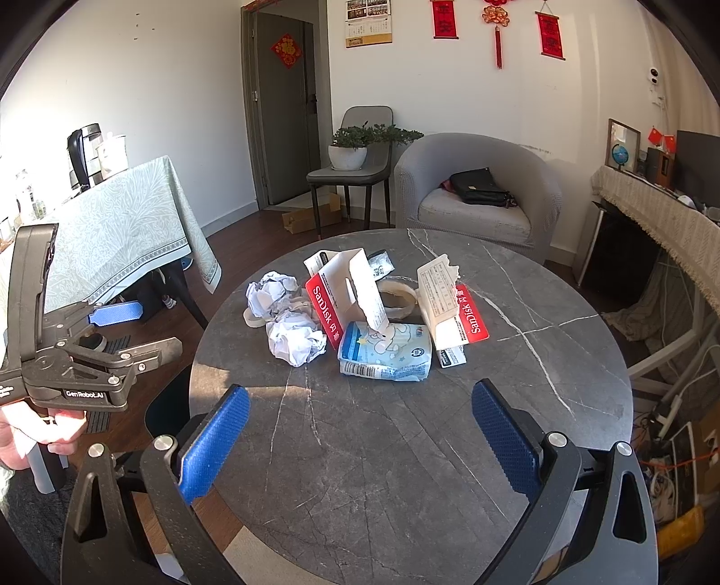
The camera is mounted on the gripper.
| camera range to the spot at (167, 334) | 1.033 m |
| paper balls position in the image | (293, 333) |
| less depth (the wipes packet vs the spot at (292, 421)) | the spot at (292, 421) |
